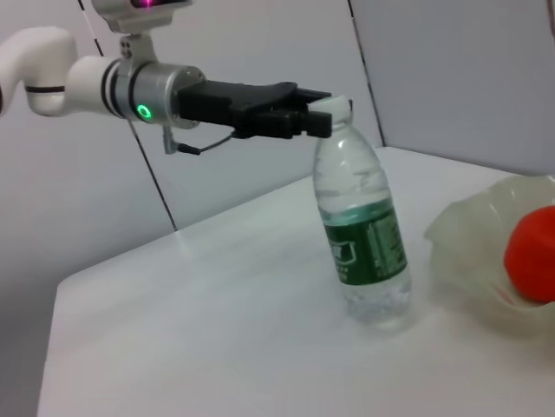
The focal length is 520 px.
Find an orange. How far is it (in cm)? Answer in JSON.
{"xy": [532, 254], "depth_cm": 40.3}
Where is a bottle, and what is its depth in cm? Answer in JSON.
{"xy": [363, 234], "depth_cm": 41.9}
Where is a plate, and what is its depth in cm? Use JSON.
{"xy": [476, 234], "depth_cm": 48.5}
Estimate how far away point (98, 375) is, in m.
0.524
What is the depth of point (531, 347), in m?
0.381
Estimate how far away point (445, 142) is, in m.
0.794
